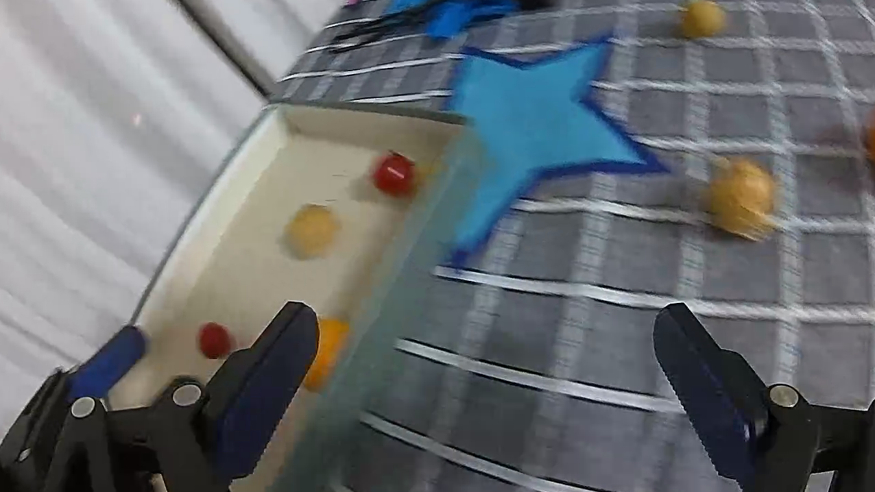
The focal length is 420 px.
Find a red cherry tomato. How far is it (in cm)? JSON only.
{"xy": [395, 173], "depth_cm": 22.1}
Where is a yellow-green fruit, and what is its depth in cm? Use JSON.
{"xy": [703, 19], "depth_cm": 19.9}
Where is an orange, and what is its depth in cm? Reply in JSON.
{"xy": [334, 331], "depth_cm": 16.3}
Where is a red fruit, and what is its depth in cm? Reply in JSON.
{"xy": [215, 344], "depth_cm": 20.5}
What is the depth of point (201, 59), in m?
0.563
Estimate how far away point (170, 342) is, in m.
0.241
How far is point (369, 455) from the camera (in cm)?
15.3
